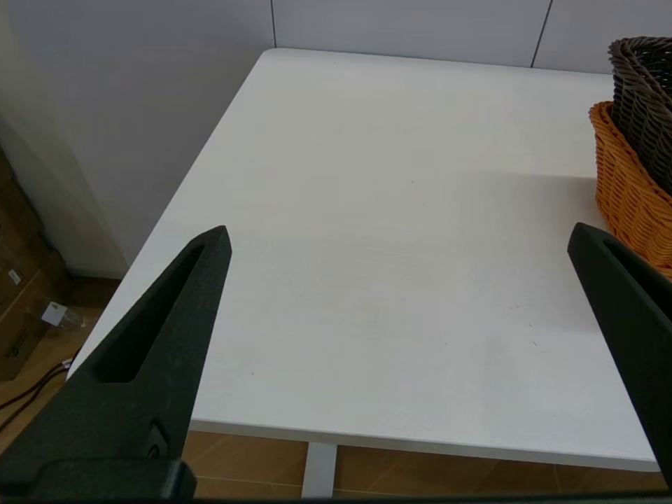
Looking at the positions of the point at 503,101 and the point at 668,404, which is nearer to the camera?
the point at 668,404

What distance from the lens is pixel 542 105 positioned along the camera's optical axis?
59.9 centimetres

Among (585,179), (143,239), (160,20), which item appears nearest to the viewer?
(585,179)

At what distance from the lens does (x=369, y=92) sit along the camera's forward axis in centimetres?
61.5

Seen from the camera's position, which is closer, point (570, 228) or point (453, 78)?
point (570, 228)

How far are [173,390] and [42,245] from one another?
4.311 feet

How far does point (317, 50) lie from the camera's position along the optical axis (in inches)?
28.05

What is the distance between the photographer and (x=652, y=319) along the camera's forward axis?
0.265 feet

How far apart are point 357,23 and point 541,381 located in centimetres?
58.3

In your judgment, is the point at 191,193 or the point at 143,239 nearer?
the point at 191,193

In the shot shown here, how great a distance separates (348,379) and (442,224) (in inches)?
7.34

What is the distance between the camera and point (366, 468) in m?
0.949

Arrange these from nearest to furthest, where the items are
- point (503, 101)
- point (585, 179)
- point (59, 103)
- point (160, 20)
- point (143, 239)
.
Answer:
1. point (585, 179)
2. point (503, 101)
3. point (160, 20)
4. point (59, 103)
5. point (143, 239)

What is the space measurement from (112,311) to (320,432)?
0.178 metres

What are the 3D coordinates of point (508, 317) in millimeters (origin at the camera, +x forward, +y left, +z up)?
(347, -137, -52)

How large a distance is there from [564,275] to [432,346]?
0.146 metres

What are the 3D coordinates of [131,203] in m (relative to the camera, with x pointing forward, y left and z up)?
(1.042, 0.452, 0.108)

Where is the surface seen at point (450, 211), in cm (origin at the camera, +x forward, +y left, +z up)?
(43.9, -11.3, 4.0)

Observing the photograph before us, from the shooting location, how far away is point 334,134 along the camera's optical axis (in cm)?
53.7

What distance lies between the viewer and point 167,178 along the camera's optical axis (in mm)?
967

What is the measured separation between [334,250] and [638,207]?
255 mm

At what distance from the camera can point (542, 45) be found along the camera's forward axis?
26.09 inches

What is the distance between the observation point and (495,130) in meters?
0.551
